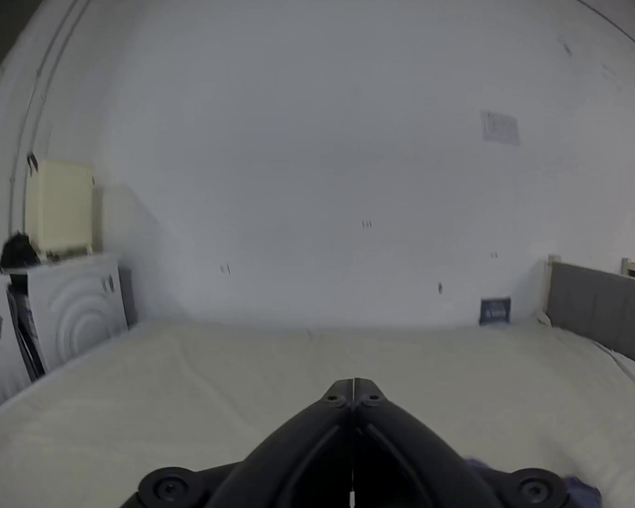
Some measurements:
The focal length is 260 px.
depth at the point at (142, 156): 120.1 cm
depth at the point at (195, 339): 94.9 cm
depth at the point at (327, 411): 8.3 cm
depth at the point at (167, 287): 123.4 cm
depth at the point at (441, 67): 98.7 cm
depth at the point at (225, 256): 118.0 cm
